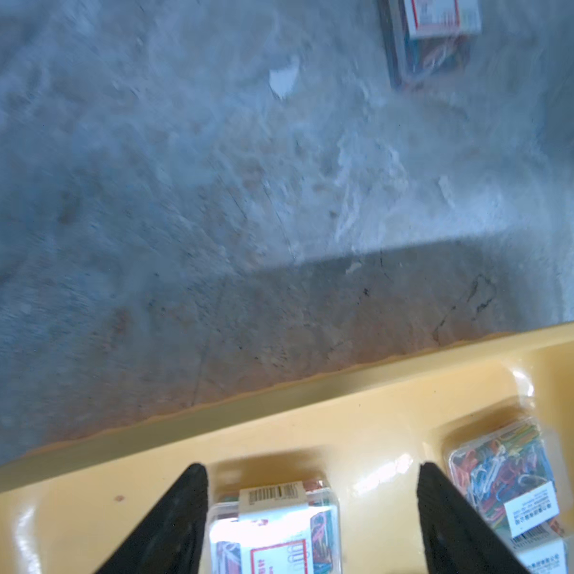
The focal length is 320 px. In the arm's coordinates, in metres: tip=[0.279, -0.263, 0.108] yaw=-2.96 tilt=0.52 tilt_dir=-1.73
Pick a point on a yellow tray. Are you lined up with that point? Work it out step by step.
Yellow tray: at (41, 515)
Going straight down, the gripper lands at: (279, 386)
Error right in the picture ≈ -0.124 m
Error up in the picture ≈ -0.055 m
Picture right, in the arm's axes = (cos(yaw), sin(yaw)) = (cos(-2.96), sin(-2.96)) = (-0.984, -0.181)
Picture up, in the arm's axes = (-sin(yaw), cos(yaw)) = (0.181, -0.984)
Move = error right × picture right + error up × picture up = -0.124 × (-0.984, -0.181) + (-0.055) × (0.181, -0.984) = (0.112, 0.077) m
Target = tip + move = (0.279, -0.263) + (0.112, 0.077) = (0.391, -0.186) m
Distance to move = √(0.112² + 0.077²) = 0.136 m
Lined up (within 0.02 m)? 0.136 ≥ 0.02, so no
